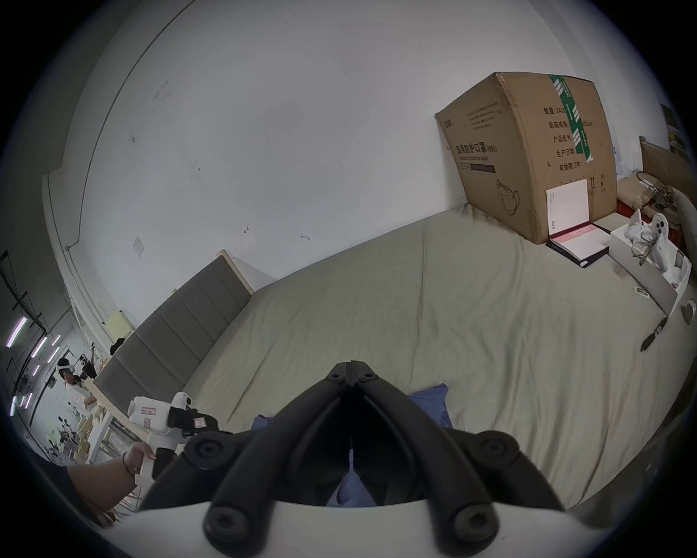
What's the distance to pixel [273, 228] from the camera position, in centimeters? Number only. 117.2
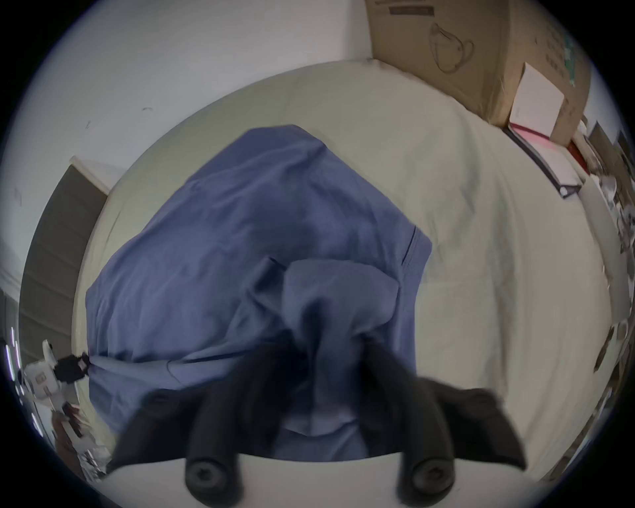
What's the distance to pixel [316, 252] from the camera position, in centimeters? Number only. 14.4
